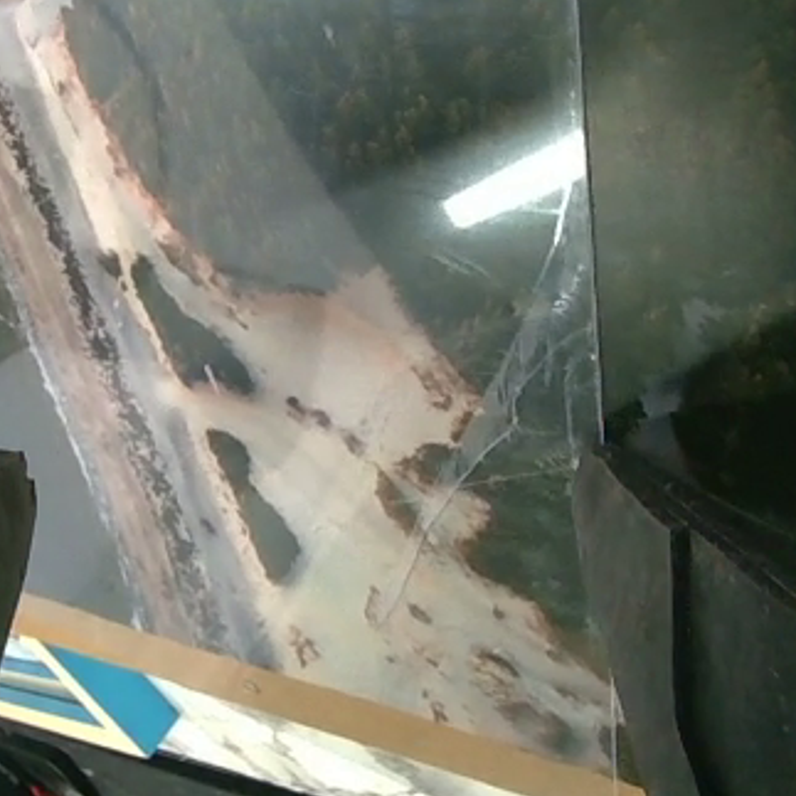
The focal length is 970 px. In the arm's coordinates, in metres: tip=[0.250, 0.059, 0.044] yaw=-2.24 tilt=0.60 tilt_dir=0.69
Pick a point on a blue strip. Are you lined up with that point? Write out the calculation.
Blue strip: at (146, 715)
Spot straight below the gripper: (390, 367)
Gap right in the image: about -0.101 m
Gap up in the image: about -0.242 m
Image right, in the arm's axes = (cos(yaw), sin(yaw)) = (cos(-2.24), sin(-2.24)) = (-0.620, -0.784)
Image up, in the arm's axes = (-sin(yaw), cos(yaw)) = (0.784, -0.620)
Move = gap right * image right + gap up * image up = -0.101 * (-0.620, -0.784) + (-0.242) * (0.784, -0.620) = (-0.127, 0.229) m
Target = tip + move = (0.250, 0.059) + (-0.127, 0.229) = (0.123, 0.288) m
Length of the move = sqrt((-0.127)^2 + 0.229^2) = 0.262 m
Lined up (within 0.02 m)? 0.262 >= 0.02, so no
